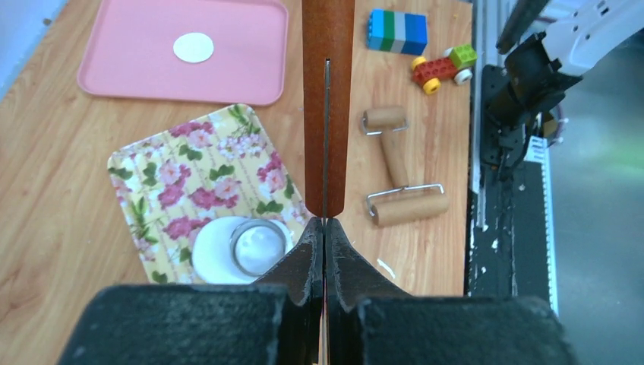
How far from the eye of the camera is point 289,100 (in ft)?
1.721

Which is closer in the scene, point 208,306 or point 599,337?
point 208,306

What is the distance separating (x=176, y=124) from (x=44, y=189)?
19.0cm

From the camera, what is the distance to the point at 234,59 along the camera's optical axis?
53.9 centimetres

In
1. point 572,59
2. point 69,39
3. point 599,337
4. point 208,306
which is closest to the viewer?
point 208,306

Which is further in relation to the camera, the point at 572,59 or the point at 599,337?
the point at 599,337

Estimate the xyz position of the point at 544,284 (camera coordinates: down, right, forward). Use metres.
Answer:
(0.140, 0.309, 0.462)

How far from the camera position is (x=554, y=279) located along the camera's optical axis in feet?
1.531

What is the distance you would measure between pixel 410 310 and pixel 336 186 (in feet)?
0.265

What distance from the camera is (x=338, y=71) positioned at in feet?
0.304

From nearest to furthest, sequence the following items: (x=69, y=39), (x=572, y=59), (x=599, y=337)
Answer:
(x=572, y=59)
(x=599, y=337)
(x=69, y=39)

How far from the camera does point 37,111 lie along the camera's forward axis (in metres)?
0.473

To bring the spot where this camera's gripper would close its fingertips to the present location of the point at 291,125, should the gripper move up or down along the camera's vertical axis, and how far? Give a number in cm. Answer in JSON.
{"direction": "up", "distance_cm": 11.0}

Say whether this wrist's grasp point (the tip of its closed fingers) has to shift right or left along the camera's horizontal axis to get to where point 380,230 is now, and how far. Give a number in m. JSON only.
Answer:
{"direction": "right", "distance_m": 0.076}

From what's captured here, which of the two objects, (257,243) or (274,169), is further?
(274,169)

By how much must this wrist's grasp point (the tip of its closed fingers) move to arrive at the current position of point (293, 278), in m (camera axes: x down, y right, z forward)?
(0.006, -0.007, -0.068)

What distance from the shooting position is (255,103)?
514 millimetres

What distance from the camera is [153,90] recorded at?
502mm

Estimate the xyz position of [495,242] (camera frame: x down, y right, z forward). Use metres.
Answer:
(0.083, 0.246, 0.478)

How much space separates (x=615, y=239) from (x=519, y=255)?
0.167 m

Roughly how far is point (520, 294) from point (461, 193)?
0.161 m

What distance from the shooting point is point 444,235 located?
1.557 ft

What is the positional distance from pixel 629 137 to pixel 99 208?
85.5 cm

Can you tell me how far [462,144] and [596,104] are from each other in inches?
11.29

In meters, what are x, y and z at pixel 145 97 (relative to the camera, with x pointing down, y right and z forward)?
(-0.134, -0.276, 0.494)

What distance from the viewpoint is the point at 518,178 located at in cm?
51.7

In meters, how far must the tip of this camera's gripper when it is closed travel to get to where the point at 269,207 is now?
0.317
